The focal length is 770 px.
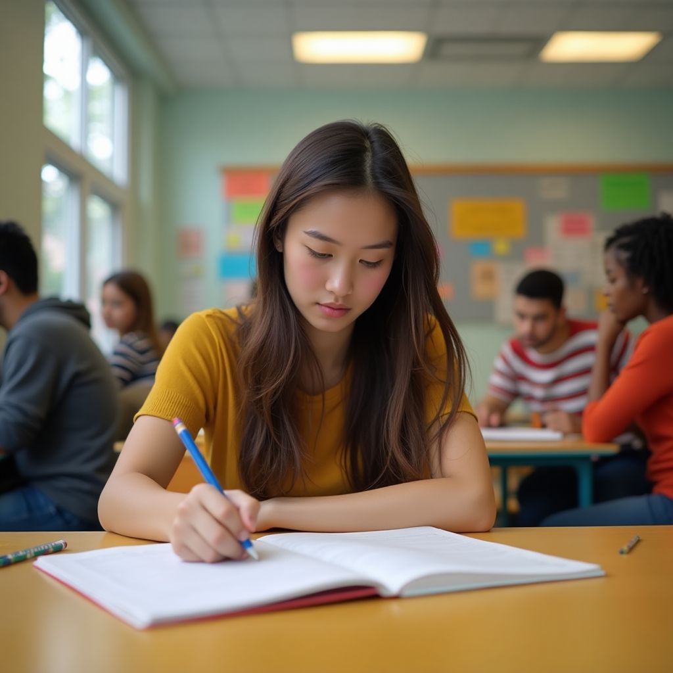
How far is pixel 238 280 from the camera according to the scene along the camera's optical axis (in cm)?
561

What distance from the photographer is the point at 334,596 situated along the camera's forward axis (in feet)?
2.39

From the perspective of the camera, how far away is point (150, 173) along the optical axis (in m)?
5.47

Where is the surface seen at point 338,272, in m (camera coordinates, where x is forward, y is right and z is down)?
(1.19, 0.00, -0.10)

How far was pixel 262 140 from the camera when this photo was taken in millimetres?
5621

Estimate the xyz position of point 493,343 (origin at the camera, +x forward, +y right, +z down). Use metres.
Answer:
(5.58, 1.14, 0.05)

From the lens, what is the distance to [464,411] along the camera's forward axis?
131cm

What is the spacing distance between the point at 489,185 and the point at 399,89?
964 millimetres

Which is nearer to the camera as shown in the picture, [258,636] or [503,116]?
[258,636]

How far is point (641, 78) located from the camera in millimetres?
5457

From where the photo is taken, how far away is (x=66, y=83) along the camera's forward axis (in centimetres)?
422

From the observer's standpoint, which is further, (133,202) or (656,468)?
(133,202)

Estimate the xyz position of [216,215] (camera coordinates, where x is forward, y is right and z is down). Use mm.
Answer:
(5621, -878, -887)

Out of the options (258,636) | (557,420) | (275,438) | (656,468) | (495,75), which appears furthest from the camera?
(495,75)

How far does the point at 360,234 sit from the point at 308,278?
0.11m

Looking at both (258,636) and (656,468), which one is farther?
(656,468)

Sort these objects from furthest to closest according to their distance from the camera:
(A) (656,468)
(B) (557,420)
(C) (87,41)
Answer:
1. (C) (87,41)
2. (B) (557,420)
3. (A) (656,468)

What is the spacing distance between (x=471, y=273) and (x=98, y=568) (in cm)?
498

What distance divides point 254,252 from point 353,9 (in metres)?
3.44

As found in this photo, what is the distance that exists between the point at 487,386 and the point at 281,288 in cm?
446

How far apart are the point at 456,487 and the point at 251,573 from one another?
446 millimetres

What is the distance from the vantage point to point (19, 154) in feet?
11.2

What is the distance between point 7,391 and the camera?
1.97 metres
